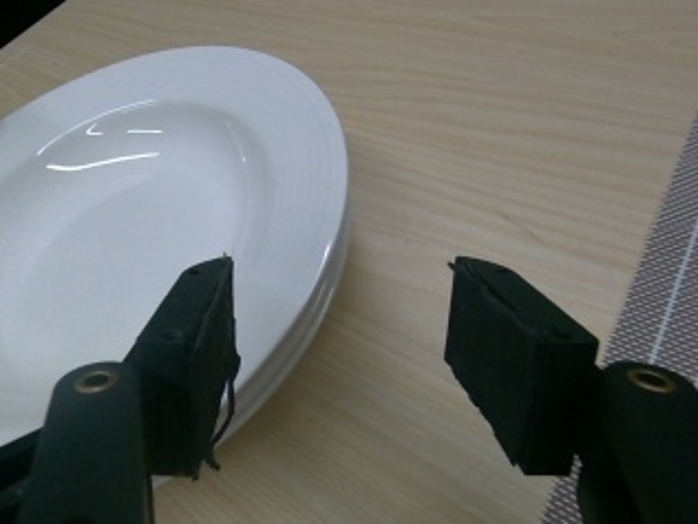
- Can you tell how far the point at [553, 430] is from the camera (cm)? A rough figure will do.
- 7 cm
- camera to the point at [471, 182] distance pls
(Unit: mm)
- 220 mm
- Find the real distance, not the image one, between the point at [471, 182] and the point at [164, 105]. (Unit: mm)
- 151 mm
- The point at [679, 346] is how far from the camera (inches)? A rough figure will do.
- 7 in
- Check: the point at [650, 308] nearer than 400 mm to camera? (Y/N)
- Y
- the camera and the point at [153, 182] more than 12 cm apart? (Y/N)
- Y
